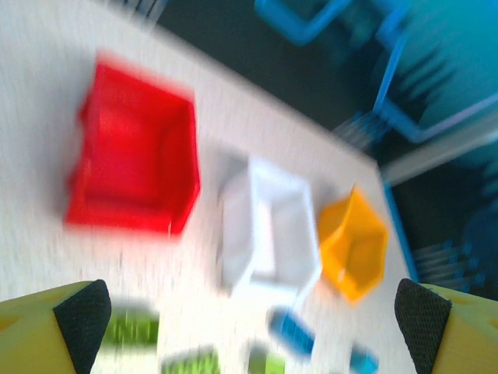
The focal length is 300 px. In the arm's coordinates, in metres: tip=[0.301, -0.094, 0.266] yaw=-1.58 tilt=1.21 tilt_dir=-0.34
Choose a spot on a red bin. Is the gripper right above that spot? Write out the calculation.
Red bin: pixel (135, 179)
Spot straight below the gripper: (55, 358)
Error right in the image ≈ 0.022 m
Error up in the image ≈ 0.193 m
Image right, in the arm's axes = (cos(yaw), sin(yaw)) = (cos(-1.58), sin(-1.58)) = (-0.009, -1.000)
Image up, in the arm's axes = (-sin(yaw), cos(yaw)) = (1.000, -0.009)
Move = error right · image right + error up · image up = 0.022 · (-0.009, -1.000) + 0.193 · (1.000, -0.009) = (0.193, -0.024) m
Goal = tip + move = (0.301, -0.094) + (0.193, -0.024) = (0.494, -0.118) m
Distance to move = √(0.193² + (-0.024)²) = 0.194 m
Lined up (within 0.02 m)? 0.194 ≥ 0.02, so no
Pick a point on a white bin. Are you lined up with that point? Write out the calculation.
White bin: pixel (272, 264)
Spot straight below the gripper: (55, 358)
Error right in the image ≈ 0.252 m
Error up in the image ≈ 0.144 m
Image right, in the arm's axes = (cos(yaw), sin(yaw)) = (cos(-1.58), sin(-1.58)) = (-0.009, -1.000)
Image up, in the arm's axes = (-sin(yaw), cos(yaw)) = (1.000, -0.009)
Move = error right · image right + error up · image up = 0.252 · (-0.009, -1.000) + 0.144 · (1.000, -0.009) = (0.142, -0.253) m
Goal = tip + move = (0.301, -0.094) + (0.142, -0.253) = (0.443, -0.347) m
Distance to move = √(0.142² + (-0.253)²) = 0.290 m
Lined up (within 0.02 m)? 0.290 ≥ 0.02, so no
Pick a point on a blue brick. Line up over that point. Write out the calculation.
Blue brick: pixel (291, 331)
Spot straight below the gripper: (55, 358)
Error right in the image ≈ 0.269 m
Error up in the image ≈ 0.050 m
Image right, in the arm's axes = (cos(yaw), sin(yaw)) = (cos(-1.58), sin(-1.58)) = (-0.009, -1.000)
Image up, in the arm's axes = (-sin(yaw), cos(yaw)) = (1.000, -0.009)
Move = error right · image right + error up · image up = 0.269 · (-0.009, -1.000) + 0.050 · (1.000, -0.009) = (0.048, -0.269) m
Goal = tip + move = (0.301, -0.094) + (0.048, -0.269) = (0.349, -0.363) m
Distance to move = √(0.048² + (-0.269)²) = 0.273 m
Lined up before moving (within 0.02 m)? 0.273 ≥ 0.02, so no
